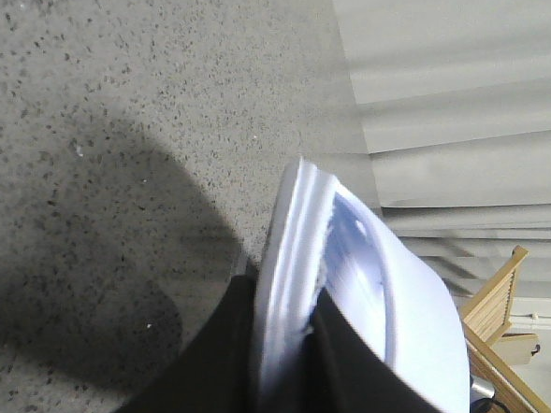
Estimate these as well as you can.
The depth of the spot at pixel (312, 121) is 46.7 centimeters.
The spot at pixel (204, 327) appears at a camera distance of 8.9 centimeters.
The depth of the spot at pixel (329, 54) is 54.2 centimeters.
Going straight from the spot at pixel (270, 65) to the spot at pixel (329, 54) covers 21.3 centimeters.
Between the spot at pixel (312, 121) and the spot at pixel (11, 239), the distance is 35.9 centimeters.
